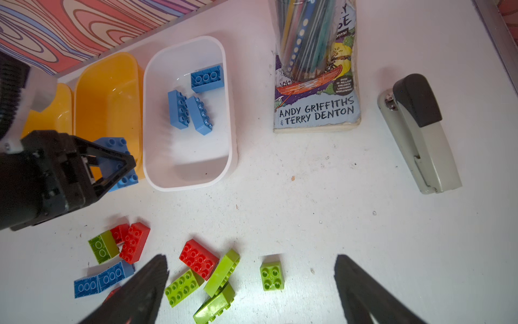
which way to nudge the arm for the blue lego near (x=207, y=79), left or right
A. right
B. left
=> B
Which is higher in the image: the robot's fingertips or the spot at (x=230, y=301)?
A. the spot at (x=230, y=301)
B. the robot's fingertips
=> B
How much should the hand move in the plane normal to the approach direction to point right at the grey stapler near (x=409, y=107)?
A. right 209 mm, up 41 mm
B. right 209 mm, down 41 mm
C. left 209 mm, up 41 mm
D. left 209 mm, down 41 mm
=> A
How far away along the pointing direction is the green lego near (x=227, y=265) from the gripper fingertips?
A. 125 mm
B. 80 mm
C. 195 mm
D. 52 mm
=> A
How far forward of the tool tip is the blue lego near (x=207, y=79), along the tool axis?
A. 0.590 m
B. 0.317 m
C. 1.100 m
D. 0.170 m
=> B
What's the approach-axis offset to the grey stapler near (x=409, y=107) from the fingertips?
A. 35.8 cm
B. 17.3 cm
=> B
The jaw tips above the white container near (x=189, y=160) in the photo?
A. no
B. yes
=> A
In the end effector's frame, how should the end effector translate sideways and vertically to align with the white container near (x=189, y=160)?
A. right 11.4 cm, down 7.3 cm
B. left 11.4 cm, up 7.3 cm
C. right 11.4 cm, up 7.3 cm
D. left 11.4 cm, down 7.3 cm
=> D
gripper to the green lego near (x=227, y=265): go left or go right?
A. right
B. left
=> B
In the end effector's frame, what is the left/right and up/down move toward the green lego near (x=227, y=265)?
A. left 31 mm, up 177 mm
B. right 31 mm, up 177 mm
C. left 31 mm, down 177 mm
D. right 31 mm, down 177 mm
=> C
